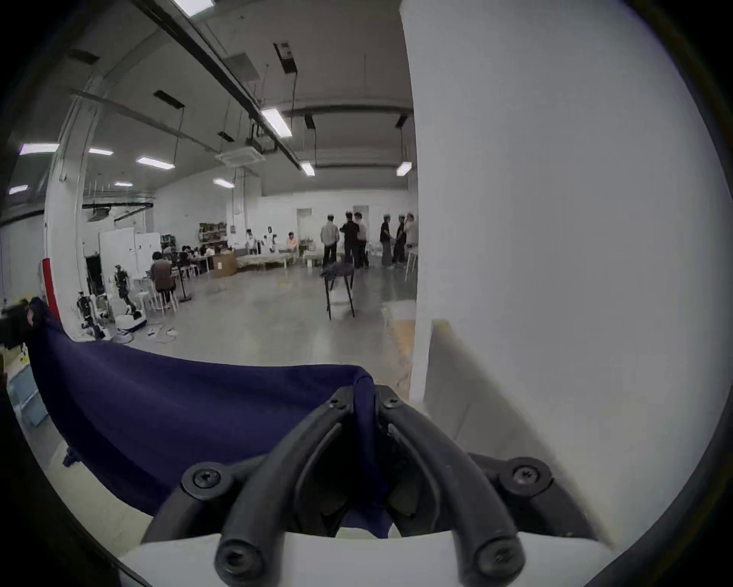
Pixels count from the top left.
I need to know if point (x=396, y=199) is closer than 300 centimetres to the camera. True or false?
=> False.
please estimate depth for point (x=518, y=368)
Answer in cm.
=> 35.0
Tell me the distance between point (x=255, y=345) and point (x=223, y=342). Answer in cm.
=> 50.1
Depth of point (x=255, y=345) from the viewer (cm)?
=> 225.7
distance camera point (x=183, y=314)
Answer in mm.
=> 3060
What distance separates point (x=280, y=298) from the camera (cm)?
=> 375.6
